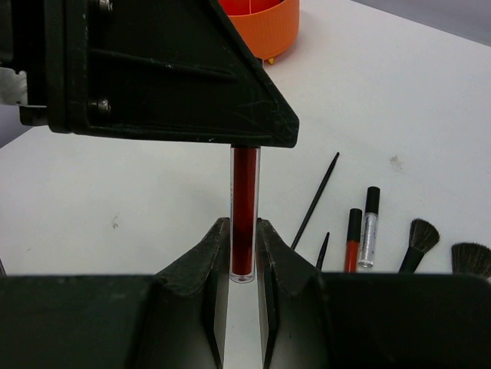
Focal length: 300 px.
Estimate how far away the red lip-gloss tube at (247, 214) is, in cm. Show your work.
Real size ≈ 1.2 cm
Endpoints: (231, 214), (256, 214)
Size in the image = 256 - 231 = 25 px
Distance = focal length · real size / size in the image = 300 · 1.2 / 25 = 14.4 cm
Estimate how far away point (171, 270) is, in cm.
8.4
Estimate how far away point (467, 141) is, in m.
0.359
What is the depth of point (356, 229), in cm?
31.4
